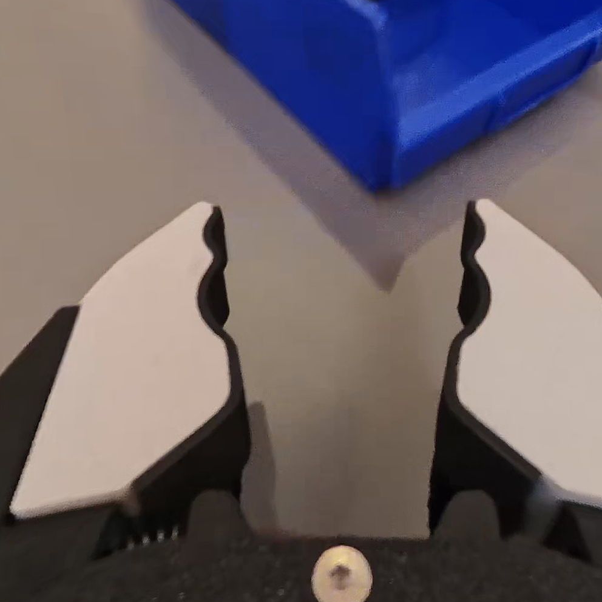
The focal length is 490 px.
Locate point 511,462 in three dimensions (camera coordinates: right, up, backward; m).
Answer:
(0.028, -0.021, -0.065)

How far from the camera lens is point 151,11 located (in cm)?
30.8

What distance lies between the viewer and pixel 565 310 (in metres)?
0.09

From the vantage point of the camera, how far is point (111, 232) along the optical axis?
0.760 feet

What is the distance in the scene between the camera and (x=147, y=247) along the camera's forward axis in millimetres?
108

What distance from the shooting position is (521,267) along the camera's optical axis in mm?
95

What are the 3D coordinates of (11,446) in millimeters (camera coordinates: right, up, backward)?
(-38, -18, -73)

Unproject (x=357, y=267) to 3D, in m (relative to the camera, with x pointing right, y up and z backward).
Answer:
(0.027, 0.017, -0.220)

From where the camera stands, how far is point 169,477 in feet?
0.23

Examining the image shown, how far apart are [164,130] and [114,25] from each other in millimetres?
102

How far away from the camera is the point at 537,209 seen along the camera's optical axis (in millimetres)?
231

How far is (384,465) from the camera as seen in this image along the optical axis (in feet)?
0.60

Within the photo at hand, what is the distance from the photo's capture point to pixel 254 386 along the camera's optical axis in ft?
0.65
